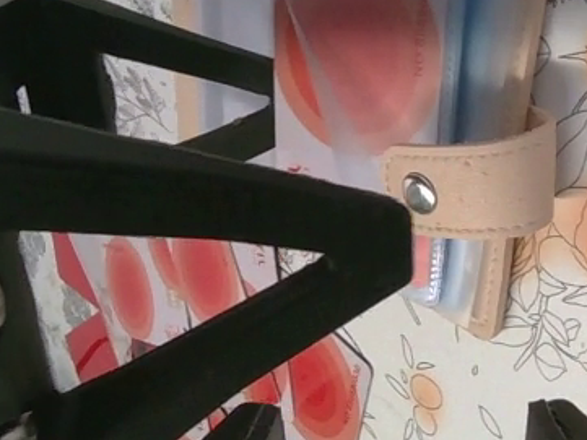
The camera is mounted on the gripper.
Find the depth of the spot at (571, 117). Give it in mm. No need to be exact. Say it as you would aloud. One hundred forty-five millimetres.
At what distance from the camera does the spot at (462, 234) appear (mm)? No need to be exact. Say it as you would aloud. One hundred fifty millimetres.
The spot at (62, 255) vs the spot at (101, 247): is the first one nearer the camera? No.
What is the depth value of the spot at (477, 299) (mm)? No need to be exact. Say it as you would aloud. One hundred seventy-five millimetres.
What's the length of the vector from the spot at (62, 255) to the spot at (101, 247) (mm)? No need to be exact. Say it as you would aloud. Seventy-four millimetres.
Depth estimate for the spot at (506, 232), please. Give it in mm. No need to be exact. Say it as you would aloud. One hundred forty-seven millimetres.
